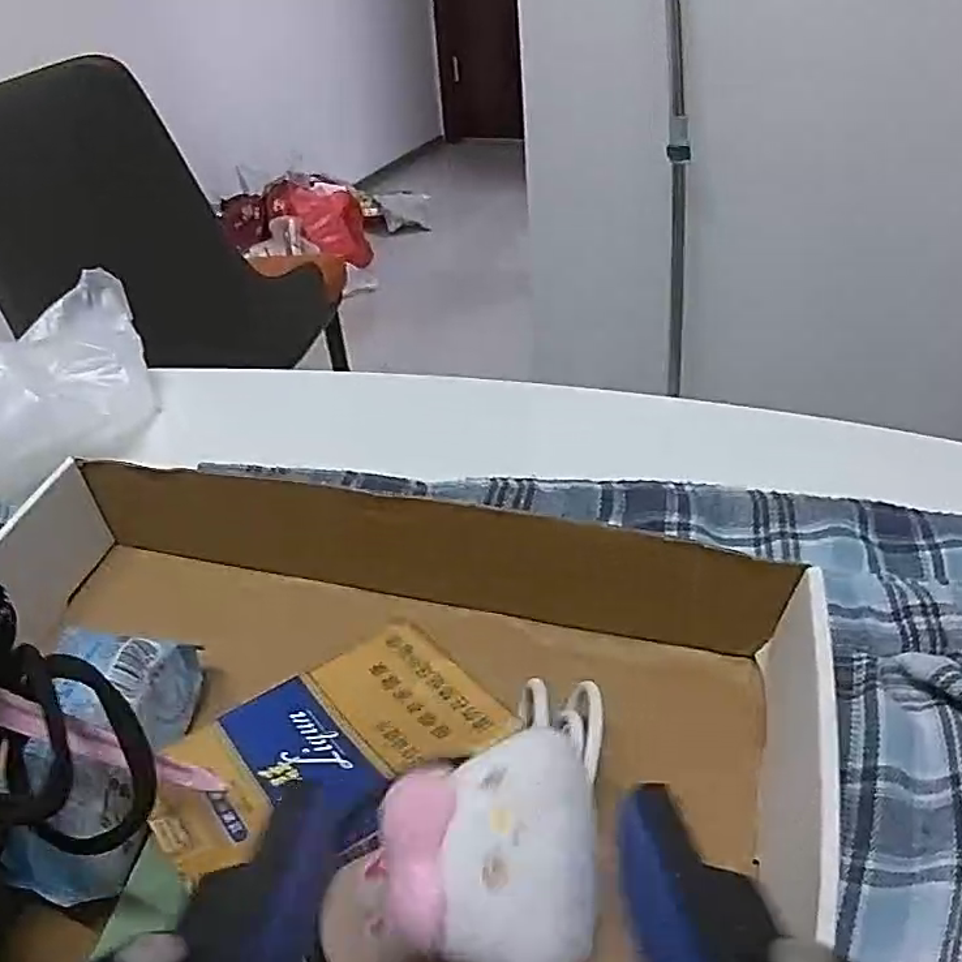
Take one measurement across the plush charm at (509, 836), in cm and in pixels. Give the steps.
Physical span ≈ 3.1 cm
Endpoints: (381, 830), (596, 841)
Apparent span = sqrt((596 - 381)^2 + (841 - 830)^2) = 215 px
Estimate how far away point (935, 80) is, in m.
0.802
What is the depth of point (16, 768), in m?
0.148
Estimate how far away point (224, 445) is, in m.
0.341
